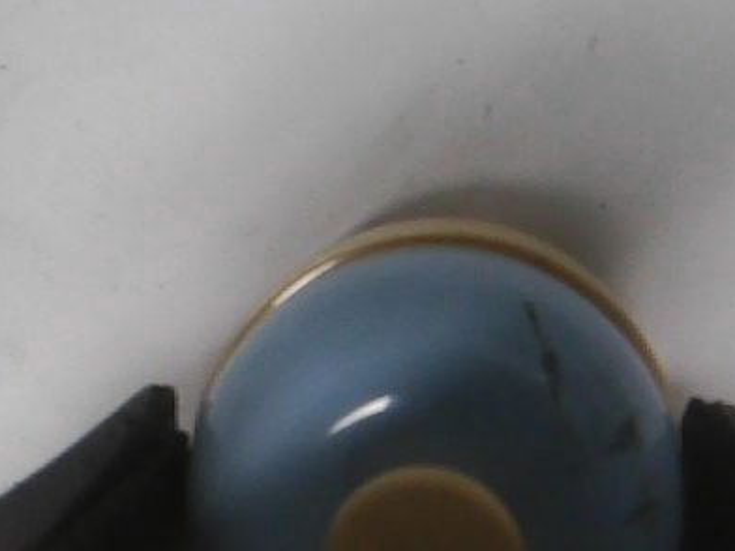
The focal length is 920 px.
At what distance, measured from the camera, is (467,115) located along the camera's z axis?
145mm

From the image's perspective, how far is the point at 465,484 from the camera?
0.091m

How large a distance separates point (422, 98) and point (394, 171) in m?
0.013

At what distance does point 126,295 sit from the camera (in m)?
0.151

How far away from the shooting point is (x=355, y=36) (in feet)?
0.482

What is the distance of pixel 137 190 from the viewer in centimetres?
15.0

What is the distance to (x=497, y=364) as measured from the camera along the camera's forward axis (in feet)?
0.309

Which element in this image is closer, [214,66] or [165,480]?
[165,480]

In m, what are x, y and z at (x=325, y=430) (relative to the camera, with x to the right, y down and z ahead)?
(-0.004, 0.016, 0.095)

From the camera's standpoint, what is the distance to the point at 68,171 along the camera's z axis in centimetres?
15.2

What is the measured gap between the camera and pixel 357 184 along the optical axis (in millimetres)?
147

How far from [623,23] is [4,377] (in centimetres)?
11.3

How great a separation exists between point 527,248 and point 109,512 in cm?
6.4

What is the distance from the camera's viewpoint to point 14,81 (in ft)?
0.500

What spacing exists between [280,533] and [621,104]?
0.282ft

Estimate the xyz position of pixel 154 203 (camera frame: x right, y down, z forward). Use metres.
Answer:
(-0.034, -0.012, 0.150)

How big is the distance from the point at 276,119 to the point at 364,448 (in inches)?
2.78

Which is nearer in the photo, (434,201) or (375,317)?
(375,317)

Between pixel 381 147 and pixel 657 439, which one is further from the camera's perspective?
pixel 381 147

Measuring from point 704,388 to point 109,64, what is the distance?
10.7 cm

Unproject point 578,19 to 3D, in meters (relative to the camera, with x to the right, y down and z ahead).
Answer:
(0.033, -0.041, 0.143)
